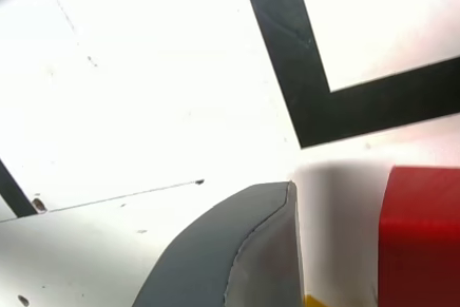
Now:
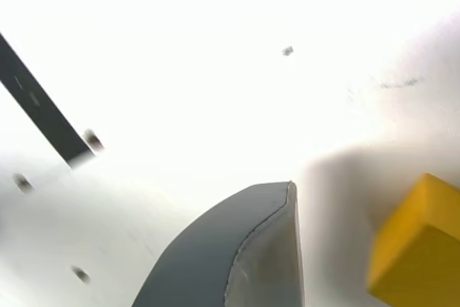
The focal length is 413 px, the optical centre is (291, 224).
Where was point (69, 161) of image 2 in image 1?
[16, 212]
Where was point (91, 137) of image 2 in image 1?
[38, 203]
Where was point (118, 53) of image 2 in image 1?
[60, 144]
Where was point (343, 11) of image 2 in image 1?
[241, 159]
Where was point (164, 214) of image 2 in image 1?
[95, 270]
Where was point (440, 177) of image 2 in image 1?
[318, 294]
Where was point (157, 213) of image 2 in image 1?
[90, 268]
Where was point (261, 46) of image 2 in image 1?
[176, 168]
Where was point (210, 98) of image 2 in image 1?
[135, 195]
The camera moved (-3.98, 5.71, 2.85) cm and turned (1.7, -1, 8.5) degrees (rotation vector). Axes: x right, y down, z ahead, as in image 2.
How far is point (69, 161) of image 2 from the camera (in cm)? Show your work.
Same point in image 1: (16, 212)
Lens distortion: small
Without the rotation = (16, 212) rotated by (-1.7, 1, -8.5) degrees = (28, 264)
Shift in y = 264 - 161 = 103 px
Pixels from centre = 264 - 224 = 40 px
Depth = (focal length * move down - pixels from centre * move ahead) / shift = (413 * 5.71 - 40 * 2.85) / 103 = (2358.23 - 114) / 103 = 2244.23 / 103 = 21.8 cm
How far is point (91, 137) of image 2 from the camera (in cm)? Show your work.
Same point in image 1: (38, 203)
Lens distortion: small
Without the rotation = (38, 203) rotated by (-1.7, 1, -8.5) degrees = (48, 252)
Shift in y = 252 - 137 = 115 px
Pixels from centre = 252 - 224 = 28 px
Depth = (focal length * move down - pixels from centre * move ahead) / shift = (413 * 5.71 - 28 * 2.85) / 115 = (2358.23 - 79.8) / 115 = 2278.43 / 115 = 19.8 cm
